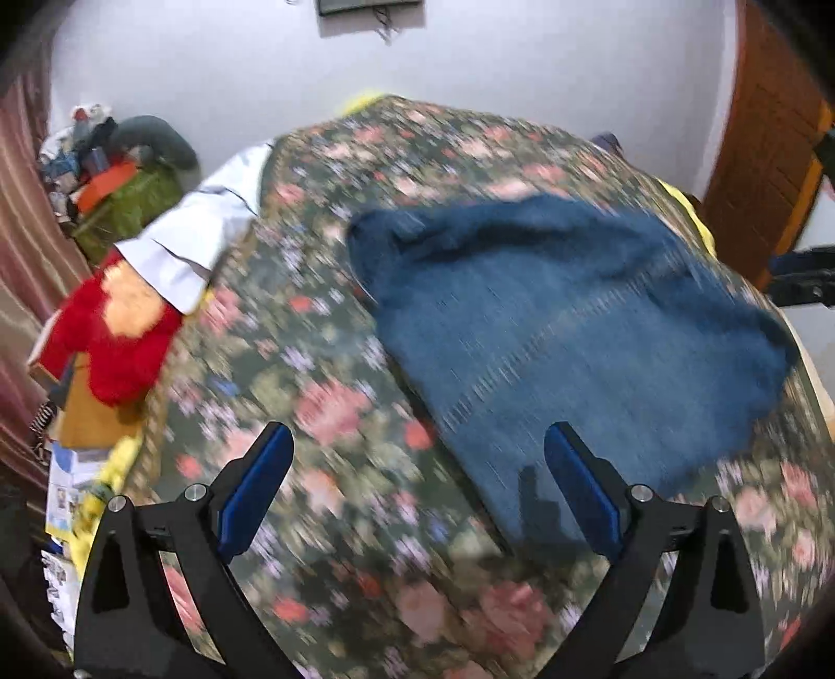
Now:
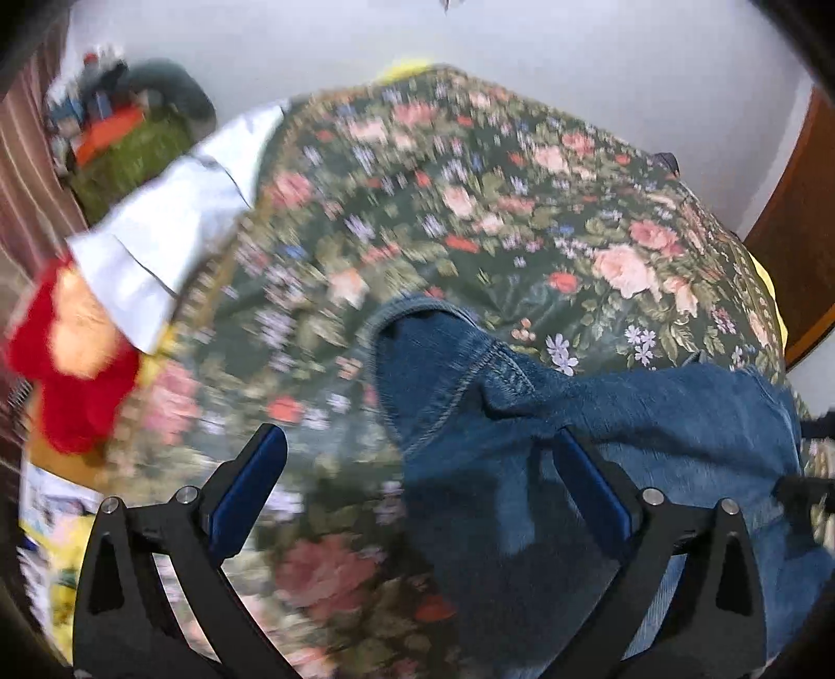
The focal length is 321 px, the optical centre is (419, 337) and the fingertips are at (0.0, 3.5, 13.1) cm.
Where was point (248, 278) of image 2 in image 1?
[267, 246]
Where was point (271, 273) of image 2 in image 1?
[284, 242]
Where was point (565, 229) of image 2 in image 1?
[479, 184]
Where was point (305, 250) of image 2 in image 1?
[305, 226]
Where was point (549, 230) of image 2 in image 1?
[467, 187]
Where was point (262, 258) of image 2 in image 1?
[275, 234]
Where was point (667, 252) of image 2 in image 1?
[550, 178]
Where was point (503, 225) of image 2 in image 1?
[438, 193]
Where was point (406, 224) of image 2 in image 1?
[371, 203]
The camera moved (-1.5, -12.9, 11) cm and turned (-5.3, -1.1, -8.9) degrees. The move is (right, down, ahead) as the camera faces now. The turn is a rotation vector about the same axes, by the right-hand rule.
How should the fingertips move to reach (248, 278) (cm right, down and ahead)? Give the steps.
Same point in image 1: (267, 246)
Lens distortion: too large to triangulate
Depth by eye ≈ 25.6 cm
Right of the camera ≈ -15.4 cm
Down from the camera ≈ -5.3 cm
Offset = (right, down, depth) - fingertips = (-15.4, -5.3, 25.6) - (0.0, 3.5, 13.1) = (-15.4, -8.8, 12.5) cm
Between the fingers? no
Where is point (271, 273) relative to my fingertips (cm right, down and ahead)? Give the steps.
Same point in image 1: (284, 242)
Lens distortion: too large to triangulate
Depth by eye ≈ 26.1 cm
Right of the camera ≈ -13.1 cm
Down from the camera ≈ -5.6 cm
Offset = (right, down, depth) - fingertips = (-13.1, -5.6, 26.1) - (0.0, 3.5, 13.1) = (-13.1, -9.1, 13.0) cm
Between the fingers? no
